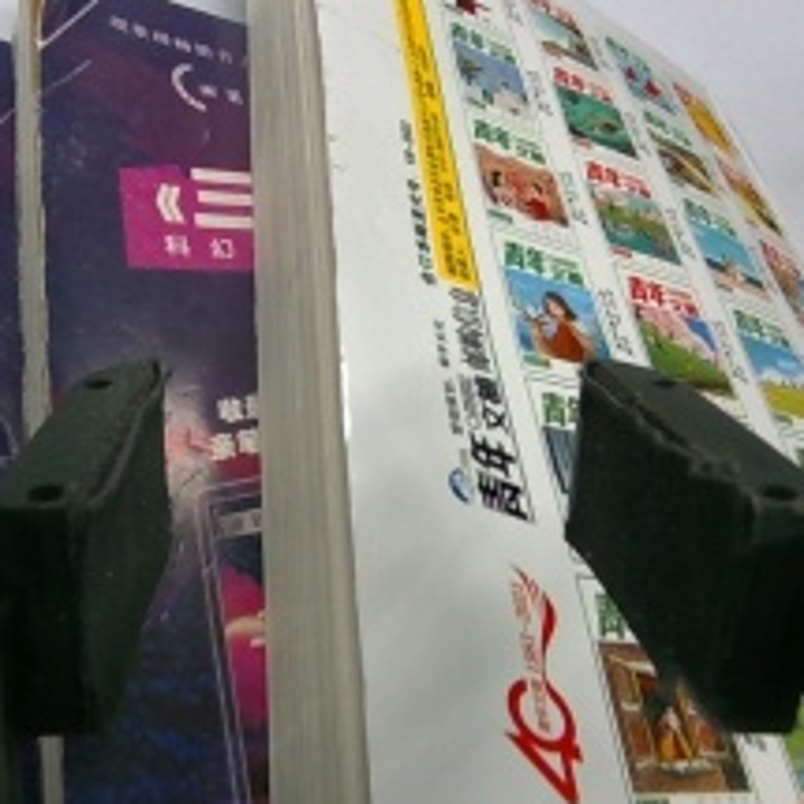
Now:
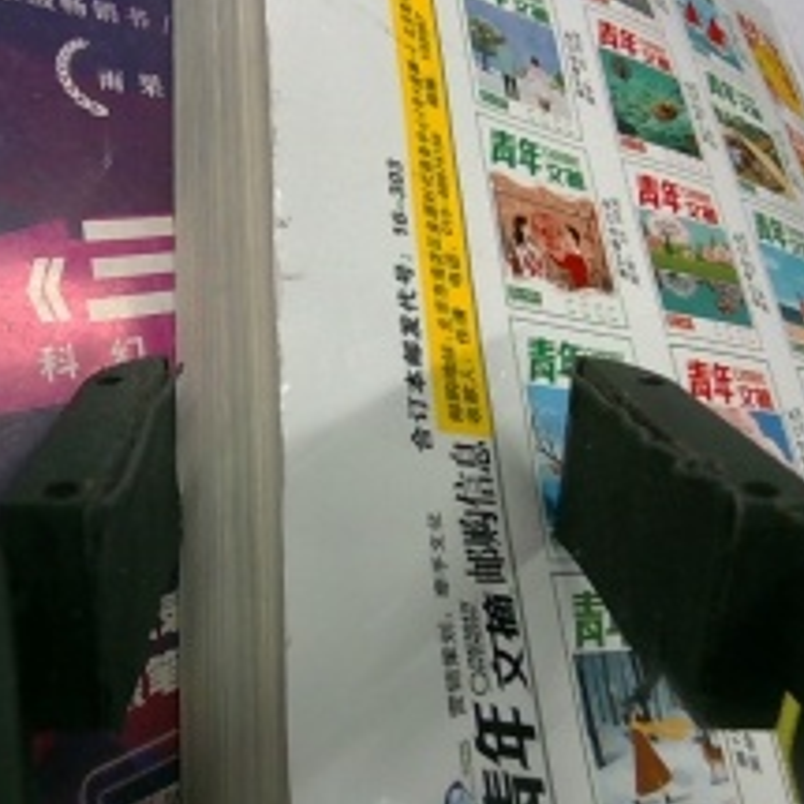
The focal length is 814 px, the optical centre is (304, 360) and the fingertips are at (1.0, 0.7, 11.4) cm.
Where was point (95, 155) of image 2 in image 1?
[198, 131]
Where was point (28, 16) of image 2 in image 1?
[154, 49]
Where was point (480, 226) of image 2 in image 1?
[467, 171]
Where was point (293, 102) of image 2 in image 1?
[336, 75]
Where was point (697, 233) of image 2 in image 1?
[634, 202]
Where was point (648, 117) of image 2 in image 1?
[594, 128]
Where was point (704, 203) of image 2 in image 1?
[640, 185]
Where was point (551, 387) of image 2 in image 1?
[521, 272]
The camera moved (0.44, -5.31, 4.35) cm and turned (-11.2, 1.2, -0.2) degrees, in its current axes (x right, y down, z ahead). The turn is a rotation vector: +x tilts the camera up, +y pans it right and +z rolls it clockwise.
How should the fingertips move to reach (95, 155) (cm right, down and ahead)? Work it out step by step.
Match in image 1: (198, 131)
Lens distortion: small
With the camera's turn undone = (198, 131) rotated by (11.2, -1.2, 0.2) degrees = (173, -55)
Shift in y = -55 - 155 = -210 px
Pixels from centre = -55 - 360 = -415 px
Depth = (focal length × move down - pixels from centre × move ahead) / shift = (814 × (-5.31) - (-415) × 4.35) / (-210) = (-4322.34 - (-1805.25)) / (-210) = -2517.09 / (-210) = 12.0 cm
Right of the camera = (x - centre x) × depth / focal length = (95 - 304) × 12.0 / 814 = -3.1 cm
Down from the camera = (y - centre y) × depth / focal length = (155 - 360) × 12.0 / 814 = -3.0 cm
Offset = (right, down, depth) - fingertips = (-3.1, -3.0, 12.0) - (1.0, 0.7, 11.4) = (-4.1, -3.7, 0.6) cm
Would closing now pinch that exact spot? no
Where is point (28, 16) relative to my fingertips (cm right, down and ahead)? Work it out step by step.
Match in image 1: (154, 49)
Lens distortion: small
With the camera's turn undone = (154, 49) rotated by (11.2, -1.2, 0.2) degrees = (121, -153)
Shift in y = -153 - 16 = -169 px
Pixels from centre = -153 - 360 = -513 px
Depth = (focal length × move down - pixels from centre × move ahead) / shift = (814 × (-5.31) - (-513) × 4.35) / (-169) = (-4322.34 - (-2231.55)) / (-169) = -2090.79 / (-169) = 12.4 cm
Right of the camera = (x - centre x) × depth / focal length = (28 - 304) × 12.4 / 814 = -4.2 cm
Down from the camera = (y - centre y) × depth / focal length = (16 - 360) × 12.4 / 814 = -5.2 cm
Offset = (right, down, depth) - fingertips = (-4.2, -5.2, 12.4) - (1.0, 0.7, 11.4) = (-5.2, -5.9, 1.0) cm
Would closing now pinch that exact spot? no
